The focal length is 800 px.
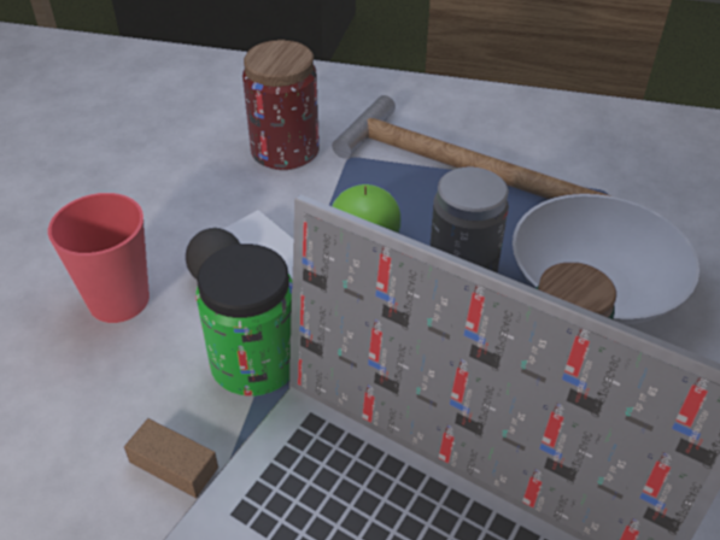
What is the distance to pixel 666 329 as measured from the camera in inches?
30.09

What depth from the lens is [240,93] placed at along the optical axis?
105.3 cm

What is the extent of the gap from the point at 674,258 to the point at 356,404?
0.35 m

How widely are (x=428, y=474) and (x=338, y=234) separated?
0.695 ft

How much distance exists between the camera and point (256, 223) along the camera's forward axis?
2.726ft

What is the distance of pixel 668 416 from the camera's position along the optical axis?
50.2cm

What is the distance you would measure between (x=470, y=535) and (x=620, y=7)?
171.6cm

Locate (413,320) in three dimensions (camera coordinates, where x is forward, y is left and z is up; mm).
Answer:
(575, -38, -36)

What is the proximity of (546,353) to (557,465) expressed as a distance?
0.10m

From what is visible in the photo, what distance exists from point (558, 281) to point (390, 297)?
0.514 feet

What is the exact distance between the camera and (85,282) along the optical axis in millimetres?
716

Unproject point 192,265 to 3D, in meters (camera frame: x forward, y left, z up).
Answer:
(0.768, 0.163, 0.004)

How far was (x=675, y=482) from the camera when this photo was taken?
0.53m

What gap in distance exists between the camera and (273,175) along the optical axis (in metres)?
0.93

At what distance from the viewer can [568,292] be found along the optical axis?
640 millimetres

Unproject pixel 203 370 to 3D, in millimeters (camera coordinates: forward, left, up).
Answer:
(726, 144, -92)

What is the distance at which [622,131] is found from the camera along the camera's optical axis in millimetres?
989

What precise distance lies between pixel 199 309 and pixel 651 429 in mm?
349
